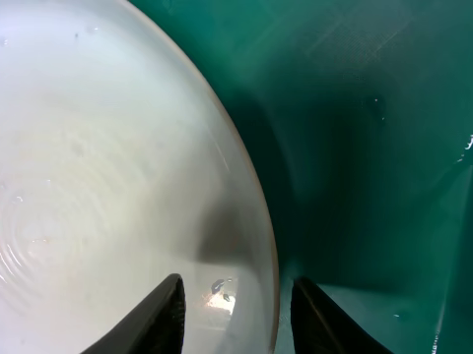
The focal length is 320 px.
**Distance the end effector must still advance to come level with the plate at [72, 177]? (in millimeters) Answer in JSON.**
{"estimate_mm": 29}

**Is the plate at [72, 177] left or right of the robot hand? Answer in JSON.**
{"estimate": "left"}

